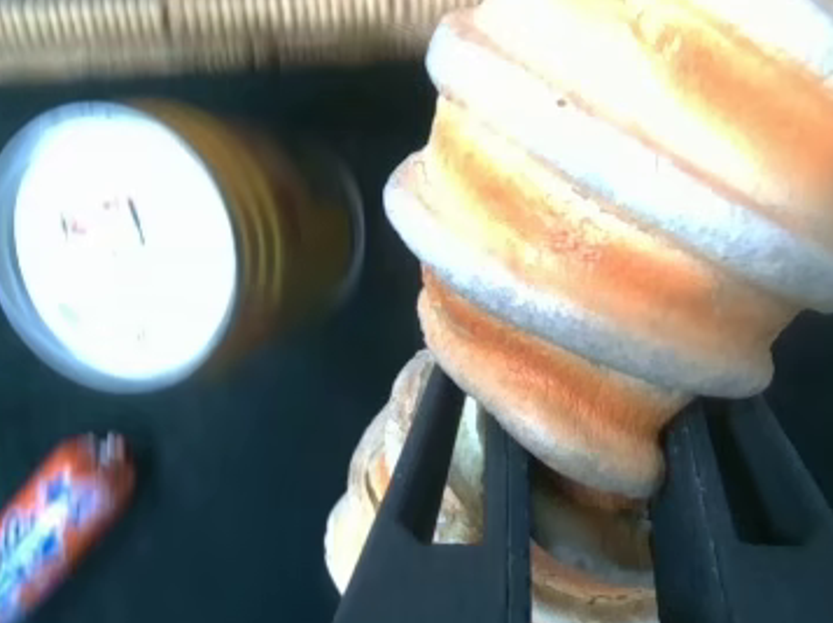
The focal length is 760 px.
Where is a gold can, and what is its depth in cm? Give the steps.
Pixel: (127, 239)
Edge pixels: (163, 99), (184, 380)
Apparent span = sqrt((184 - 163)**2 + (380 - 99)**2) = 282 px
Real span ~ 6.4 cm
Distance = focal length * real span / apparent span = 760 * 6.4 / 282 = 17.2 cm
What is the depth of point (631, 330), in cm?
8.7
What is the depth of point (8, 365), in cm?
27.0
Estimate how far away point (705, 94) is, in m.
0.083
